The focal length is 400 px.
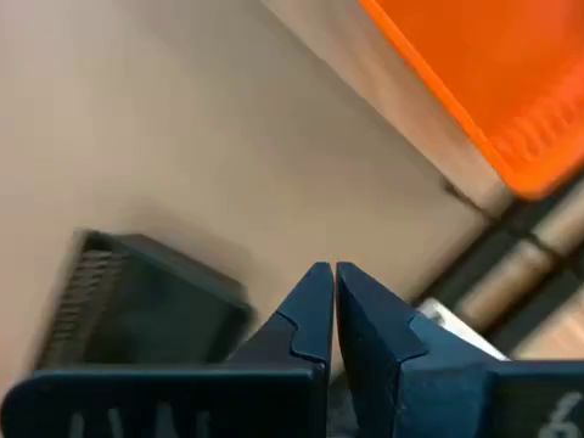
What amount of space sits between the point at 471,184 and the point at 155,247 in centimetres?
22.3

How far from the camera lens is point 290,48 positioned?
25.2 centimetres

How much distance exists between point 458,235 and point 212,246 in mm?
176

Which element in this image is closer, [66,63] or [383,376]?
[383,376]

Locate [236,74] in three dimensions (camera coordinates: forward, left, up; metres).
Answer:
(0.257, 0.036, 0.093)

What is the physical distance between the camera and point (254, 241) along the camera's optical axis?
11.23 inches

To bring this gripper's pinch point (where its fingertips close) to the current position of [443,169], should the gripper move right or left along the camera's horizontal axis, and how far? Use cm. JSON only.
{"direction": "right", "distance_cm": 8.9}

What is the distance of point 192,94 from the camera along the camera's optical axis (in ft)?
0.857

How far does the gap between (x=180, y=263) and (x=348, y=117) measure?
0.497 feet

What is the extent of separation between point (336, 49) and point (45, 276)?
0.865 feet

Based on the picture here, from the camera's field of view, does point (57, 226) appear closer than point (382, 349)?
No

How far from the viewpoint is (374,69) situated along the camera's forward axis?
0.826 ft

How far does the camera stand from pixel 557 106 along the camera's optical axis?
0.805 ft

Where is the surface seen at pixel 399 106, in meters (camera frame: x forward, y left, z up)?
(0.258, -0.071, 0.074)

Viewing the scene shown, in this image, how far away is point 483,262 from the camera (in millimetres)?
260

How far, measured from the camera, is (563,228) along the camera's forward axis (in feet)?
0.814

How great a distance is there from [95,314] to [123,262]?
44mm

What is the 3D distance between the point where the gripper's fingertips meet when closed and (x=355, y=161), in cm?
17.2

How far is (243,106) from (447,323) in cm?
19.5

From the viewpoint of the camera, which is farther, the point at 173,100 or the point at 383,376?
the point at 173,100

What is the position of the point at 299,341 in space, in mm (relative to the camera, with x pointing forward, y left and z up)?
(64, -1, -20)

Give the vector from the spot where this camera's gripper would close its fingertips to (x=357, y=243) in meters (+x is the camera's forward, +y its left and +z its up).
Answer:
(0.174, -0.032, 0.001)

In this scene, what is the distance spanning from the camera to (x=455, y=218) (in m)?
0.275

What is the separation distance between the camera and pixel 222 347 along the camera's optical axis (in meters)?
0.304

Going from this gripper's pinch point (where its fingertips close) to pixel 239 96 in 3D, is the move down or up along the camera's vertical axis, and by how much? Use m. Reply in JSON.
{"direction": "up", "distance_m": 0.099}
